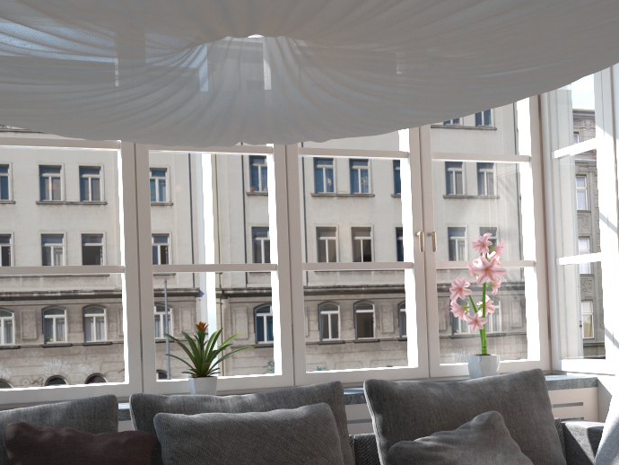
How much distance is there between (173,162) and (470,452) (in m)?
55.8

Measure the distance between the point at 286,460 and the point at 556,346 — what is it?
75.8 inches

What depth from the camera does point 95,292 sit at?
5620cm

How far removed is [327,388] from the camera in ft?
9.84

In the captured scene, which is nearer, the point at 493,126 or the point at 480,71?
the point at 480,71

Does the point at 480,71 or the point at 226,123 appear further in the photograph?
the point at 226,123

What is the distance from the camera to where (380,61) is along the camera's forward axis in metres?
1.07

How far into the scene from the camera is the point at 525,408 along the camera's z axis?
125 inches

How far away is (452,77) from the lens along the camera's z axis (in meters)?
1.14

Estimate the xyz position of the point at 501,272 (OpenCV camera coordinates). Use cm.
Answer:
(87, 19, 367)

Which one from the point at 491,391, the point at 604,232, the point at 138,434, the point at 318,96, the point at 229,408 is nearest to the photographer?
the point at 318,96

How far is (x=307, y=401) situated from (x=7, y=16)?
7.45 ft

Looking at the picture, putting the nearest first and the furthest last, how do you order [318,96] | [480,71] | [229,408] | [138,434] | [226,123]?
[480,71], [318,96], [226,123], [138,434], [229,408]

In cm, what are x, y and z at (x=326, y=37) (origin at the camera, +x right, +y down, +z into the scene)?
(2, -23, 98)

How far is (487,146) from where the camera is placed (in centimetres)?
5301

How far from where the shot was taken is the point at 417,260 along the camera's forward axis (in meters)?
3.84

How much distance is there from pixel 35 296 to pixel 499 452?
56.9 meters

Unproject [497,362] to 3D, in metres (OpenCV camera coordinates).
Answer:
(0.87, 0.60, 3.70)

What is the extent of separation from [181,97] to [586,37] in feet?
1.85

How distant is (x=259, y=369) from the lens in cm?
5300

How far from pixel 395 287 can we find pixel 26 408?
50.7 m

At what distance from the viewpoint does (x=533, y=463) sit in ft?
10.1

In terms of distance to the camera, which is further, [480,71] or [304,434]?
[304,434]
